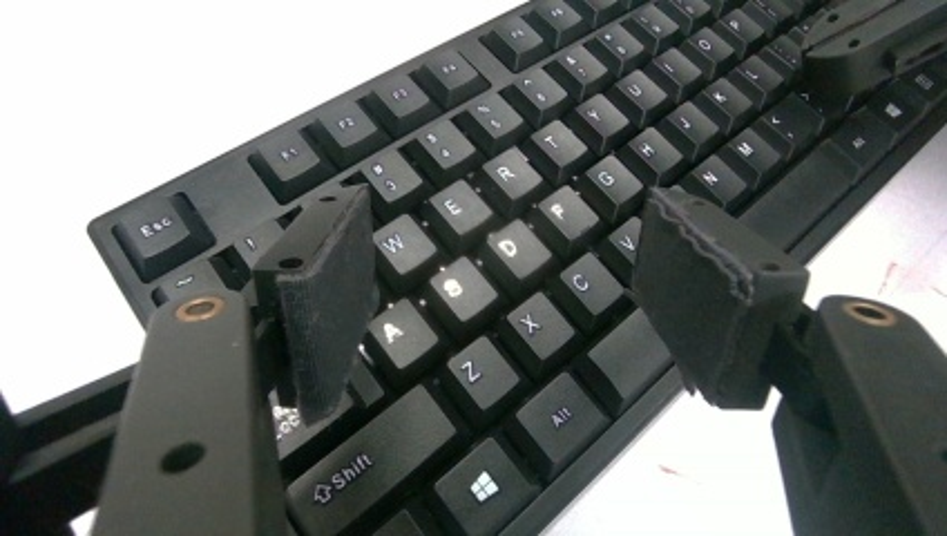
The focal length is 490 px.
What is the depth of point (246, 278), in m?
0.119
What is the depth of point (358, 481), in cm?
10.3
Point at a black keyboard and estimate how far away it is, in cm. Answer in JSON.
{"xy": [592, 99], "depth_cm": 15.2}
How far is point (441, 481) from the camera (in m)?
0.105
